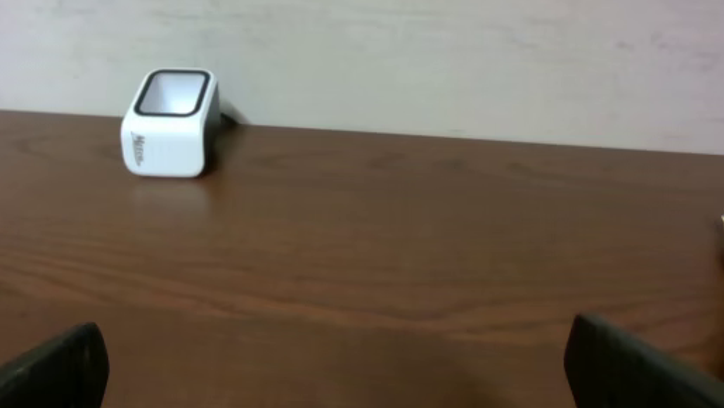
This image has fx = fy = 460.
As the crow flies, the surface at 347,372 to the surface at 695,291 is 29.2 cm.
As the crow flies, the surface at 335,185 to the surface at 707,208 is 39.0 cm.
As the crow flies, the surface at 218,335 to the surface at 557,213 is 34.7 cm.
The depth of the surface at 218,335 is 30.8 cm.
From the look of it, the surface at 695,291 is 38.4 cm from the camera.
The depth of the surface at 561,106 exceeds that of the surface at 557,213 by 12.2 cm.
